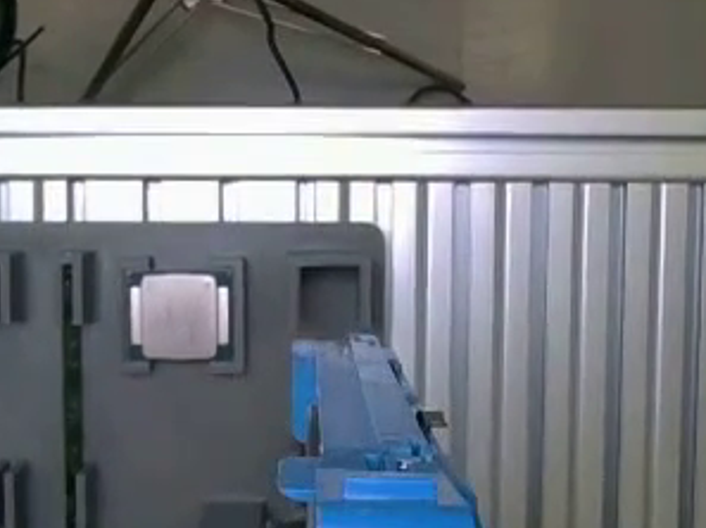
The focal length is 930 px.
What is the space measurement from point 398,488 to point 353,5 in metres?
1.227

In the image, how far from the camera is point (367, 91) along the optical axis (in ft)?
4.140

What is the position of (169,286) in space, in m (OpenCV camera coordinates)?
(-0.091, 0.011, 0.454)

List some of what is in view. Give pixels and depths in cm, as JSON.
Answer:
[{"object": "tray", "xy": [146, 476], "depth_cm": 47.5}, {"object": "disk", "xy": [369, 467], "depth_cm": 12.1}]

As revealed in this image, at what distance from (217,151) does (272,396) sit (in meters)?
0.128

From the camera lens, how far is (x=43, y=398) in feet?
1.537

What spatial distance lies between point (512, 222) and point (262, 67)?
2.700 feet

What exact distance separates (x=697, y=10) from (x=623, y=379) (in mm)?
973

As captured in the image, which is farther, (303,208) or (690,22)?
(690,22)

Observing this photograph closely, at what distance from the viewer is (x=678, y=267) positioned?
49.1cm

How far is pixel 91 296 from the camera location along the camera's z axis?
46.2 cm

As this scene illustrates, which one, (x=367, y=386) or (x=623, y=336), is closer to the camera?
(x=367, y=386)

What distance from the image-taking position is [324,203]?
47.8 cm

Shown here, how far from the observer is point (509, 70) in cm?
129.8

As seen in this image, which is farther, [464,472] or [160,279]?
[464,472]

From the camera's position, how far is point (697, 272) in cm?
49.2

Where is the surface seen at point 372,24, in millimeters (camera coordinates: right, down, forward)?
(25, -328, 1281)

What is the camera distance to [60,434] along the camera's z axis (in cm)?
47.0
